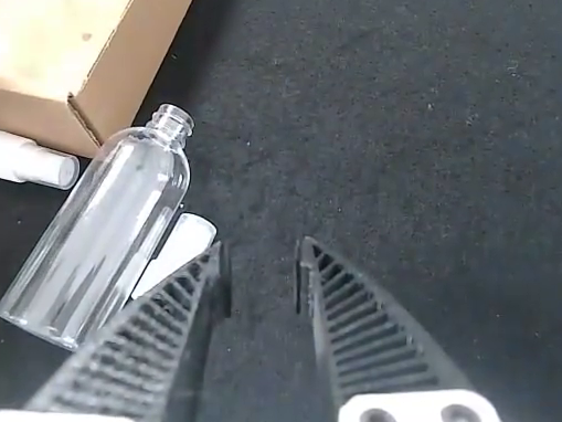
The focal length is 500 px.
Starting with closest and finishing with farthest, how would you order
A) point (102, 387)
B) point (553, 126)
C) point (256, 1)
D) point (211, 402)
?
point (102, 387)
point (211, 402)
point (553, 126)
point (256, 1)

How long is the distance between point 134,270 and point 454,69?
17.2cm

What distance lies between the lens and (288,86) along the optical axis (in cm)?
24.2

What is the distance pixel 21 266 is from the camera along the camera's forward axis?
0.216 meters

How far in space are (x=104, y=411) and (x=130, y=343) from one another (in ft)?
0.056

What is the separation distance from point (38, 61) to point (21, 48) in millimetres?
14

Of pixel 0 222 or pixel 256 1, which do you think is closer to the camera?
pixel 0 222

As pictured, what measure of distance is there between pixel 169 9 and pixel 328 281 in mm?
174

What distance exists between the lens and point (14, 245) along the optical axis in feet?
0.722

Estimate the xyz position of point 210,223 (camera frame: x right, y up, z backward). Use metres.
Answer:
(-0.031, -0.005, -0.216)

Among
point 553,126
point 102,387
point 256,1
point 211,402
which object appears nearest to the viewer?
point 102,387

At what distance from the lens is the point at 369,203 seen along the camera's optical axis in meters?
0.215

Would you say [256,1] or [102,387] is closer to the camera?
[102,387]

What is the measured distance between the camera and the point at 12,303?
174 millimetres

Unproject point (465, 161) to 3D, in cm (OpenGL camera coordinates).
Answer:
(8.0, 2.1, -21.9)

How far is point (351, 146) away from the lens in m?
0.226

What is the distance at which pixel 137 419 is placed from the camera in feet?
0.268

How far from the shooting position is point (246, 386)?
190 mm

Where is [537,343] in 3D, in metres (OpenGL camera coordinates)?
(0.093, -0.048, -0.188)

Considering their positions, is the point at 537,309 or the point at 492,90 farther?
the point at 492,90

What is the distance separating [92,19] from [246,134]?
0.109m

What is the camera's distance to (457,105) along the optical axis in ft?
0.756

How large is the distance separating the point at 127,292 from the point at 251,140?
0.287ft
